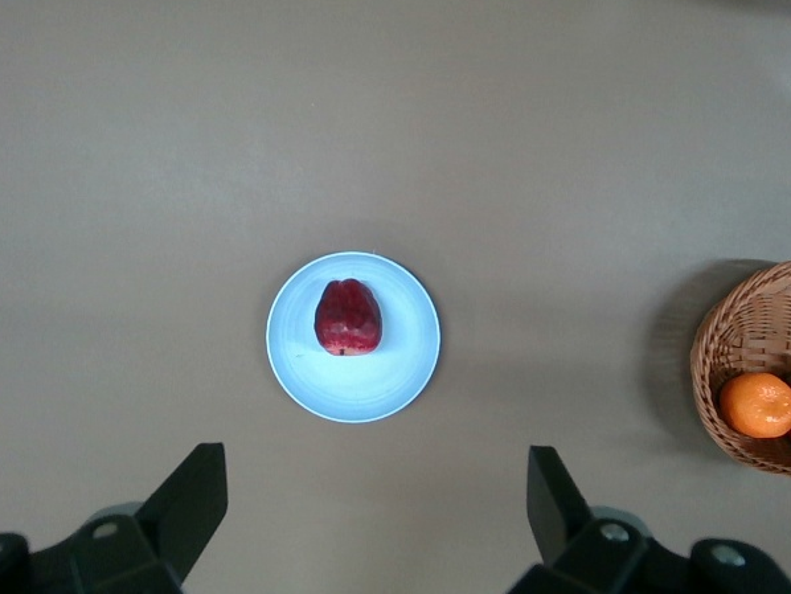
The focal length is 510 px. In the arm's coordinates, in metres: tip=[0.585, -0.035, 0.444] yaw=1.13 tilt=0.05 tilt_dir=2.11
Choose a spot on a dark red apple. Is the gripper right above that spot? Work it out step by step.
Dark red apple: pixel (347, 322)
Going straight down, the gripper lands at: (390, 317)
Gap right in the picture ≈ -0.045 m
Gap up in the picture ≈ 0.004 m
Picture right, in the arm's axes = (cos(yaw), sin(yaw)) = (cos(1.13), sin(1.13)) = (0.427, 0.904)
Picture up, in the arm's axes = (-sin(yaw), cos(yaw)) = (-0.904, 0.427)
Move = gap right · picture right + gap up · picture up = -0.045 · (0.427, 0.904) + 0.004 · (-0.904, 0.427) = (-0.023, -0.039) m
Goal = tip + move = (0.585, -0.035) + (-0.023, -0.039) = (0.562, -0.074) m
Distance to move = √((-0.023)² + (-0.039)²) = 0.045 m
Lined up (within 0.02 m)? 0.045 ≥ 0.02, so no
